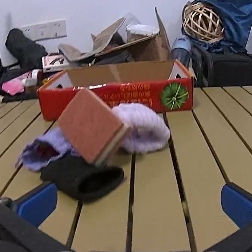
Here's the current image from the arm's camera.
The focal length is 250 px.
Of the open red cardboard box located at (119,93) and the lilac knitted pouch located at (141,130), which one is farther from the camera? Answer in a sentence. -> Comparing the open red cardboard box located at (119,93) and the lilac knitted pouch located at (141,130), the more distant object is the open red cardboard box.
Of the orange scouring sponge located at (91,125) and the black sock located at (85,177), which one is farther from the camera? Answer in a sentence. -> Comparing the orange scouring sponge located at (91,125) and the black sock located at (85,177), the more distant object is the orange scouring sponge.
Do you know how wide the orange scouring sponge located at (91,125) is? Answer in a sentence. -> The width across the orange scouring sponge located at (91,125) works out to 7.5 cm.
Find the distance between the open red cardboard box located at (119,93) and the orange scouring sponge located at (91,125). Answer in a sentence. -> The vector from the open red cardboard box located at (119,93) to the orange scouring sponge located at (91,125) has a length of 19.2 cm.
